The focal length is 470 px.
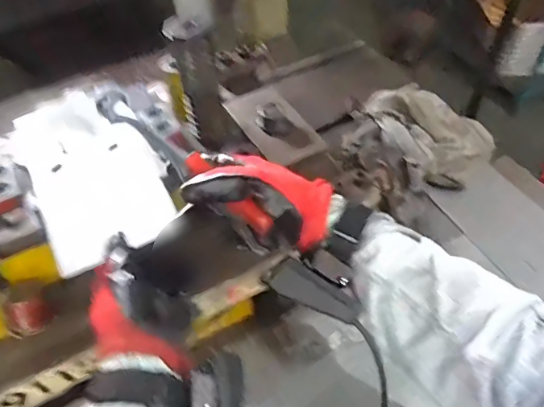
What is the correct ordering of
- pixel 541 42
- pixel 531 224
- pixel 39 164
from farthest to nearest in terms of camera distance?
pixel 541 42 > pixel 531 224 > pixel 39 164

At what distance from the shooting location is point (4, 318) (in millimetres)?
483

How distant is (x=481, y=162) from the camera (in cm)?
77.3

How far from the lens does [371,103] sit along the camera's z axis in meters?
0.820

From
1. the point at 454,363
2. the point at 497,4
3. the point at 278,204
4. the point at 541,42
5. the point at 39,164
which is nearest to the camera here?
the point at 454,363

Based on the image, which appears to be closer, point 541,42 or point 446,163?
point 446,163

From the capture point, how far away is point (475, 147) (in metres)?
0.788

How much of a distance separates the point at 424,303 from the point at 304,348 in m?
0.272

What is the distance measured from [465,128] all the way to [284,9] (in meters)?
0.461

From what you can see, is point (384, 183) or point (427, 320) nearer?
point (427, 320)

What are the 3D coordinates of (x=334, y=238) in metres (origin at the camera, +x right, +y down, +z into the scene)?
(0.049, 0.027, 0.367)

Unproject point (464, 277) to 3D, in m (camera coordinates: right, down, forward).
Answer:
(0.138, 0.054, 0.343)

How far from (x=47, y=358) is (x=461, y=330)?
49.4 centimetres

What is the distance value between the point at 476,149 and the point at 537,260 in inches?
7.93

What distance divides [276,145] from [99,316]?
334 mm

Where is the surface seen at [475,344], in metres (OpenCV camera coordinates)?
(0.134, 0.093, 0.314)

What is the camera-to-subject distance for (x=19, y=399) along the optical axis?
0.476 metres

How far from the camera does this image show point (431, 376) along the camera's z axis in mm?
337

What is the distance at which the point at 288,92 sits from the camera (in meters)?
0.977

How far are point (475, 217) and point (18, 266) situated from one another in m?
0.640

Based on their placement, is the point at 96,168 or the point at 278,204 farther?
the point at 96,168

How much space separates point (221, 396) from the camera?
33.3cm

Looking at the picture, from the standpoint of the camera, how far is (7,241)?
1.567 feet
